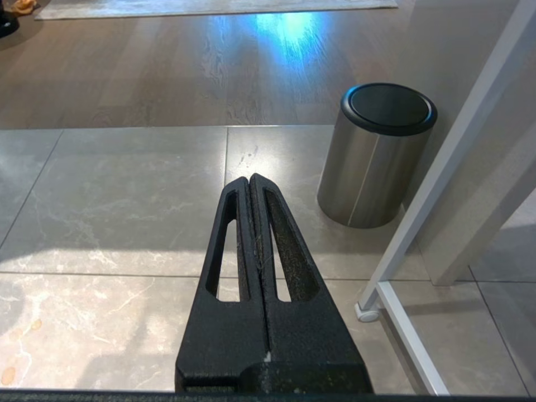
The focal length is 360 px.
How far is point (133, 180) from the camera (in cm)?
109.3
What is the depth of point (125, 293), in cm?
84.6
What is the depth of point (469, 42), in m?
0.690
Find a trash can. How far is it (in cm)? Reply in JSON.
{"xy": [389, 115], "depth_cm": 78.0}
